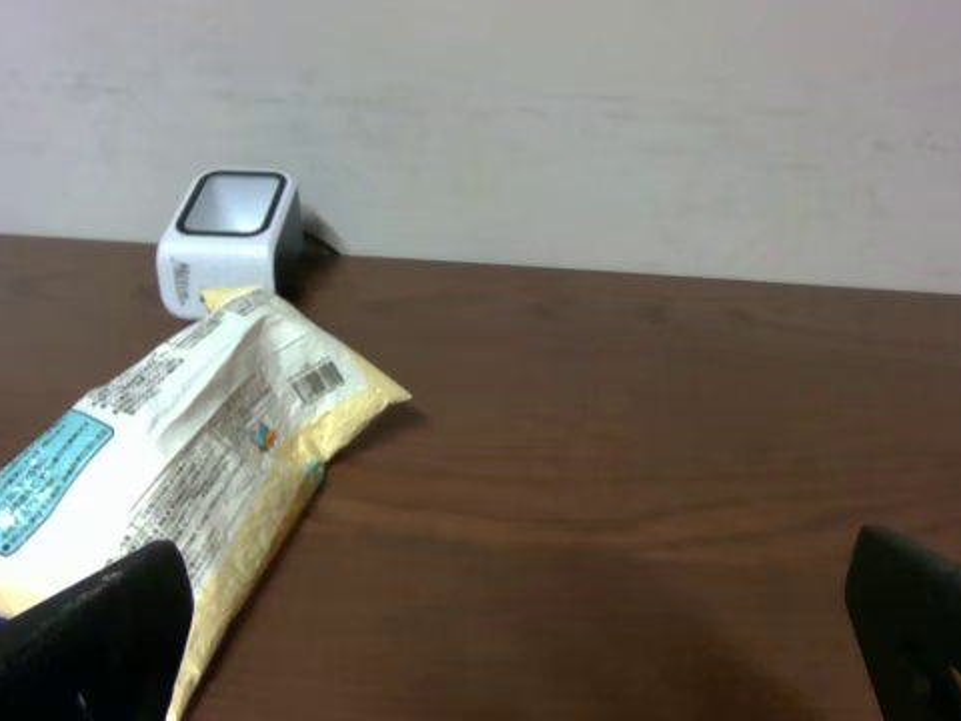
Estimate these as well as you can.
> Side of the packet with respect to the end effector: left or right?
left
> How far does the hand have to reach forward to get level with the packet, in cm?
around 16cm
